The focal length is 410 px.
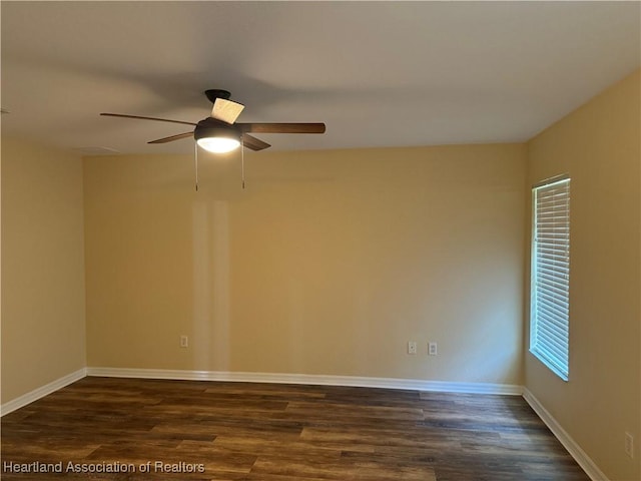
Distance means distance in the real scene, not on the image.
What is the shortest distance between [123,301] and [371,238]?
9.46 ft

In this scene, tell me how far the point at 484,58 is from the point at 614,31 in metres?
0.53

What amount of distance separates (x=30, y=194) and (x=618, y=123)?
15.7 feet

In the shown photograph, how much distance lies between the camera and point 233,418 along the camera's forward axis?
355cm

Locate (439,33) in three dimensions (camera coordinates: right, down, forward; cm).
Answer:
(52, -90, 178)

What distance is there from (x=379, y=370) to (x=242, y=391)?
1434mm

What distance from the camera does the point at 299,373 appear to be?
4410 mm

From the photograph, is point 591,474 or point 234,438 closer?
point 591,474

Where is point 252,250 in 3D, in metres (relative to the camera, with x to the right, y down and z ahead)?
(-0.74, 0.10, 4.45)

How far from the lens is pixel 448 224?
13.7 feet

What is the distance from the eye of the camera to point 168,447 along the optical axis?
307 cm

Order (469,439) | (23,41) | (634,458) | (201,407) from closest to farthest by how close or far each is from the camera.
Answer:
(23,41), (634,458), (469,439), (201,407)

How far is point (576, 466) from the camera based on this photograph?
280cm

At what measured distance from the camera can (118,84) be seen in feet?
7.77

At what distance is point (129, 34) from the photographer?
179 cm

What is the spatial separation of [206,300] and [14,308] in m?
1.74

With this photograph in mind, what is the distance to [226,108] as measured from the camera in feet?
7.27

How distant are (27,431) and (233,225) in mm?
2518

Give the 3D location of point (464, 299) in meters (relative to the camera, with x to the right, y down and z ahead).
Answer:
(1.47, 0.60, 4.17)

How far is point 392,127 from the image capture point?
11.2ft

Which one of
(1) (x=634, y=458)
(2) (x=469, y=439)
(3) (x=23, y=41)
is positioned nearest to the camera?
(3) (x=23, y=41)

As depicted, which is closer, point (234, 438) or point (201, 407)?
point (234, 438)

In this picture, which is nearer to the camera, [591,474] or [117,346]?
[591,474]
